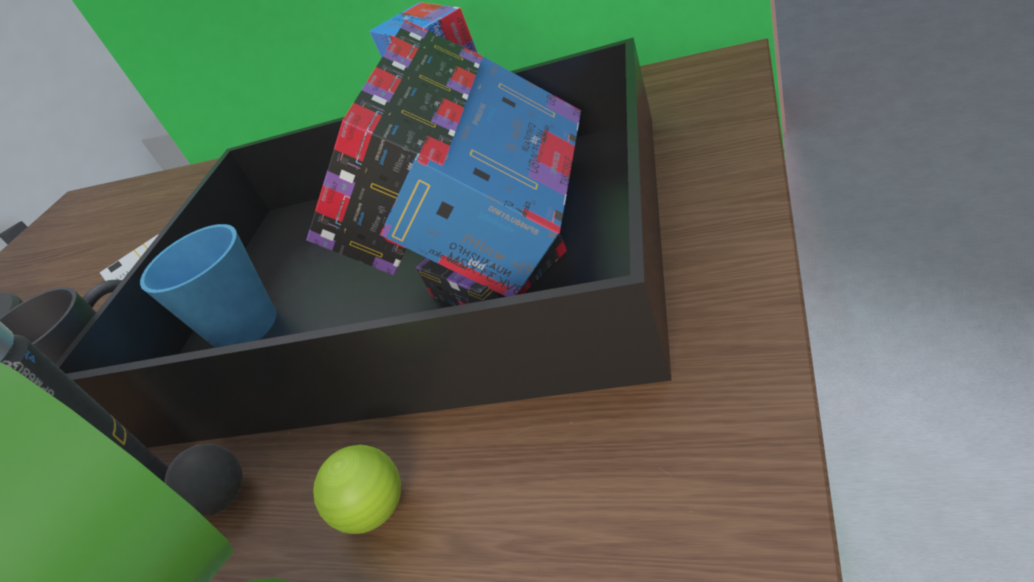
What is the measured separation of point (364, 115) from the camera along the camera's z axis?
16.09 inches

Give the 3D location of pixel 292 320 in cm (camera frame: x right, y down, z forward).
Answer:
(-17.8, 2.4, 54.8)

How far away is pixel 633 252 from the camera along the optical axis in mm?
359

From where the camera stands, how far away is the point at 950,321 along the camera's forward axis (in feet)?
4.523

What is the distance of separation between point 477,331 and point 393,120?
0.142m

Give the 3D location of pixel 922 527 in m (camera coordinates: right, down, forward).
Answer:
(0.651, 0.380, 1.112)

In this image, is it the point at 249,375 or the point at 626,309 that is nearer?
the point at 626,309

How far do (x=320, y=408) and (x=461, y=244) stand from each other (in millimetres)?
137

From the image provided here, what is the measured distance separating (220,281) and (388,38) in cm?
27.4

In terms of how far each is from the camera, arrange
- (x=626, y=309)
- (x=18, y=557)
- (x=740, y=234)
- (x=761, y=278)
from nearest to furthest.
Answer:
1. (x=18, y=557)
2. (x=626, y=309)
3. (x=761, y=278)
4. (x=740, y=234)

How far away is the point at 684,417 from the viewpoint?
36.5 centimetres

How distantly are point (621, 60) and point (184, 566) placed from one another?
1.591 feet

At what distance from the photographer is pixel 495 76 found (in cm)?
52.6

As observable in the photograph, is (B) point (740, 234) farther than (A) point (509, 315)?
Yes

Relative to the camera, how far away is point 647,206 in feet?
1.390

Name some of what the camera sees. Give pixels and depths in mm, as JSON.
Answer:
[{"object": "box", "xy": [391, 141], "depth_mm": 403}]

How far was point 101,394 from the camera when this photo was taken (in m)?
0.454

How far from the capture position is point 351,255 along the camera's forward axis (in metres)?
0.463
